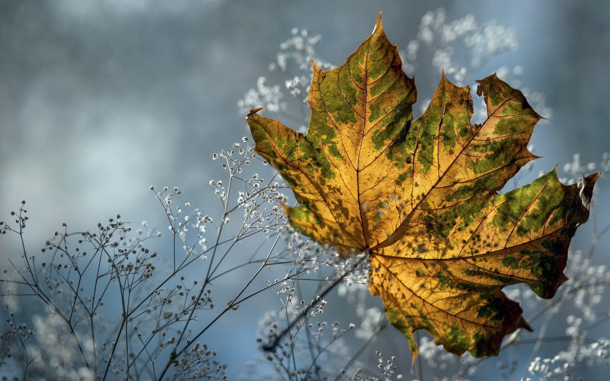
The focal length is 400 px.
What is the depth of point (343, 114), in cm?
13.8
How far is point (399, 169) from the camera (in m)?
0.15
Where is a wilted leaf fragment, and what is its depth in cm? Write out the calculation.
Pixel: (427, 196)
Edges: (310, 91), (549, 296)
Span in the image = √((549 - 310)² + (296 - 91)²) = 315 px
Actual span ≈ 11.5 cm
Depth = focal length × actual span / span in the image = 400 × 11.5 / 315 = 14.6 cm
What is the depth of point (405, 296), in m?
0.15
